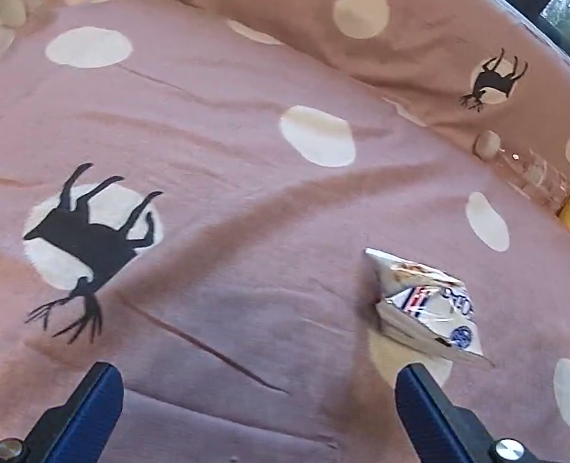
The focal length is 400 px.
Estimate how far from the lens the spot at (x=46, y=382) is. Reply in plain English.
From the lens, the spot at (x=46, y=382) is about 12.8 centimeters away.
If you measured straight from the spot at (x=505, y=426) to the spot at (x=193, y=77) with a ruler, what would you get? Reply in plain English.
Measured in 3D, the distance from the spot at (x=505, y=426) to the spot at (x=193, y=77) is 35.0 centimeters.
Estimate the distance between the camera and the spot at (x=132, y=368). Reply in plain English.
Looking through the camera, the spot at (x=132, y=368) is about 15.3 centimeters away.
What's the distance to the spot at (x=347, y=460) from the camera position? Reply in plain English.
The camera is separated from the spot at (x=347, y=460) by 16.8 centimeters.
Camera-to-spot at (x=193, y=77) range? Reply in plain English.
The camera depth at the spot at (x=193, y=77) is 29.4 centimeters.
